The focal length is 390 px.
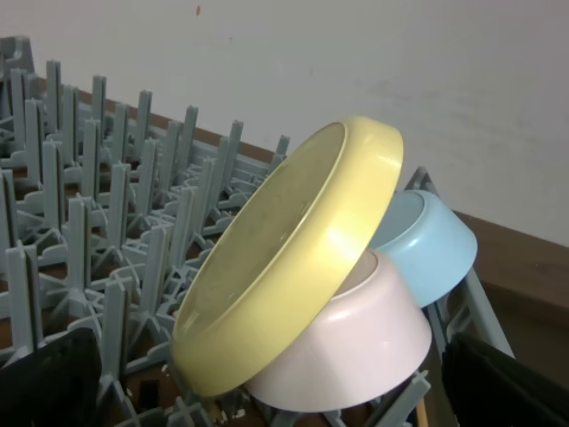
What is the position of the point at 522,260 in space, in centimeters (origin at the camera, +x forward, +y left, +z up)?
(55.4, -33.8, -6.7)

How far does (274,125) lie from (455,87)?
26.4 cm

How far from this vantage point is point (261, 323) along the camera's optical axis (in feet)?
0.482

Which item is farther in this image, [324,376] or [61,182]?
[61,182]

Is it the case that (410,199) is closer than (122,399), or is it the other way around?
(122,399)

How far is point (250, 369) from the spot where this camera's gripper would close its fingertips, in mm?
66

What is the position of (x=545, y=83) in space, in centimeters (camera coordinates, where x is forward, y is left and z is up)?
(52.8, -35.4, 17.6)

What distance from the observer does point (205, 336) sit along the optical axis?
0.530ft

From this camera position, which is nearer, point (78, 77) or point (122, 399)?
point (122, 399)

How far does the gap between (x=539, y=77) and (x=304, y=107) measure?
321mm

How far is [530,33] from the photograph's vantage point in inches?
19.80

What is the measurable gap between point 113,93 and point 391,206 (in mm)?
492

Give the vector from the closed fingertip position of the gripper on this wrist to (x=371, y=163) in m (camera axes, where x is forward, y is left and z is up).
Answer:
(0.064, -0.039, 0.054)

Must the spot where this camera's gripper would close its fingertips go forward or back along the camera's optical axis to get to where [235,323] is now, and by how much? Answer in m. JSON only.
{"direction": "forward", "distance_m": 0.055}

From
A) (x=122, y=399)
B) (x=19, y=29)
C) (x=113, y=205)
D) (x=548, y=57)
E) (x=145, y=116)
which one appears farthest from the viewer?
(x=19, y=29)

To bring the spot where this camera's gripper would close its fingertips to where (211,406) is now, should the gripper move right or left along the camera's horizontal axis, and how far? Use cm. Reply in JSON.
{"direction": "left", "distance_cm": 4.2}

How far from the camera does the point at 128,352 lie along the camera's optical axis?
24.7 centimetres

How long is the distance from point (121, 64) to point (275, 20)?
0.245 metres

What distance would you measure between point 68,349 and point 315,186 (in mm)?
115

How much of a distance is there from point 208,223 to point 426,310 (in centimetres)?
21.9

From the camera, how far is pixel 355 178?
0.153 m

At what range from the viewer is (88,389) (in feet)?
0.291

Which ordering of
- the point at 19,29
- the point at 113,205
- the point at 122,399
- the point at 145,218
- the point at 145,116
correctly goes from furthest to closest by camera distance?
the point at 19,29 → the point at 145,116 → the point at 145,218 → the point at 113,205 → the point at 122,399

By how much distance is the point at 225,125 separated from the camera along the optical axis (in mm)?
605

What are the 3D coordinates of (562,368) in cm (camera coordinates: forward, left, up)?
(37.7, -26.9, -15.0)

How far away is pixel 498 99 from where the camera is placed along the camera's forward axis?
544 mm

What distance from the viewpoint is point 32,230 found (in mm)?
302
